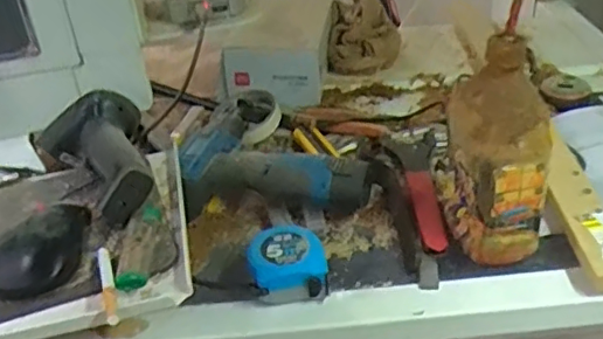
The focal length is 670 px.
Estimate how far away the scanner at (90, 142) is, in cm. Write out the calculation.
Edge pixels: (66, 107), (147, 198)
Actual span ≈ 10.2 cm
Apparent span = √((147 − 66)² + (198 − 107)²) = 122 px
Distance = focal length × actual span / apparent span = 670 × 10.2 / 122 = 56.0 cm
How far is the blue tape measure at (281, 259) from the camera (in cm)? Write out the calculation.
Edge pixels: (246, 262), (327, 262)
Actual span ≈ 7.1 cm
Apparent span = 327 − 246 = 81 px
Distance = focal length × actual span / apparent span = 670 × 7.1 / 81 = 58.7 cm
